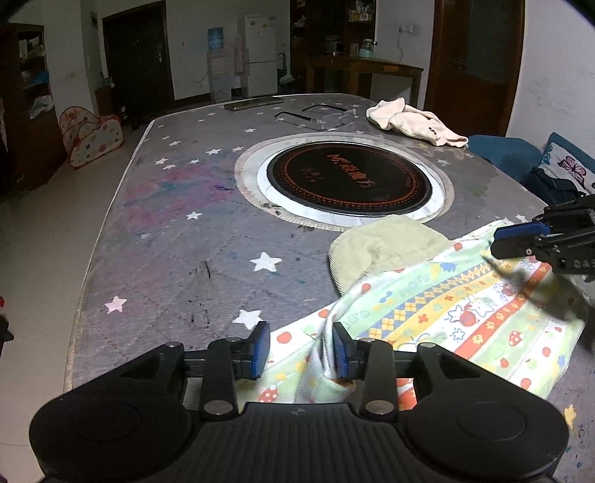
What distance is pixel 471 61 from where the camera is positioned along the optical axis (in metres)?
1.509

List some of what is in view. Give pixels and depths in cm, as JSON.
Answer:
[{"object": "star-patterned table", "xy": [167, 230], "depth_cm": 27.2}, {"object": "round black cooktop", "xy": [351, 182], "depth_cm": 35.1}, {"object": "cream cloth", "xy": [413, 125], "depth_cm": 48.6}]

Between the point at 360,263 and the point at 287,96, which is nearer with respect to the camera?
the point at 360,263

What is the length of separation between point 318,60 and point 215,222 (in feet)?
8.107

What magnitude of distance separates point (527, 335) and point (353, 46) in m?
2.830

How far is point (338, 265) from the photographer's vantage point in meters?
0.217

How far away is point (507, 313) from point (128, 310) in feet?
1.005

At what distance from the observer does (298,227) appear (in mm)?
272

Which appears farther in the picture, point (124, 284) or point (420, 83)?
point (420, 83)

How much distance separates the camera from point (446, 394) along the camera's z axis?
0.060m

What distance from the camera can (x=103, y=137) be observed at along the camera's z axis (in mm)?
2242

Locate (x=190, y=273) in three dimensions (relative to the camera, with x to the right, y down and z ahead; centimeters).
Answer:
(-9.5, 1.0, 22.8)

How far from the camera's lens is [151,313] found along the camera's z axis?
19.6 centimetres

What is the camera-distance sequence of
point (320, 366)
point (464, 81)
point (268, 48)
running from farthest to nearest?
point (268, 48), point (464, 81), point (320, 366)

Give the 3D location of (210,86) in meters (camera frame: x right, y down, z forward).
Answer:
(-1.419, -2.797, 3.603)

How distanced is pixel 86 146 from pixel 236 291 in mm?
3204

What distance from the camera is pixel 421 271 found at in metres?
0.193

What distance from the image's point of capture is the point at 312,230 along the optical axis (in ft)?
0.884
